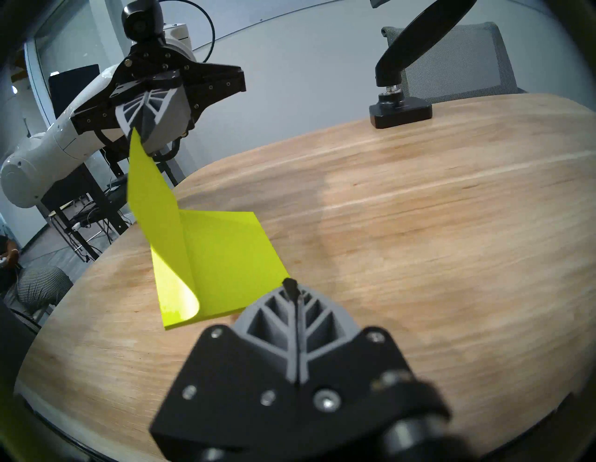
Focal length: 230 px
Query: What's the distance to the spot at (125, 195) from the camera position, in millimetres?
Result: The depth is 1194mm.
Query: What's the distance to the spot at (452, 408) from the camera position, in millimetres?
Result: The depth is 71mm.
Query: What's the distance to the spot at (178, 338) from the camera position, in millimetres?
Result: The depth is 140mm.
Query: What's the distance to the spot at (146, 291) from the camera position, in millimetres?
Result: The depth is 190mm.
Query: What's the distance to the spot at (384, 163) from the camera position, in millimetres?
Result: The depth is 256mm.
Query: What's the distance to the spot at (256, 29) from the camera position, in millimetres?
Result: The depth is 1282mm.
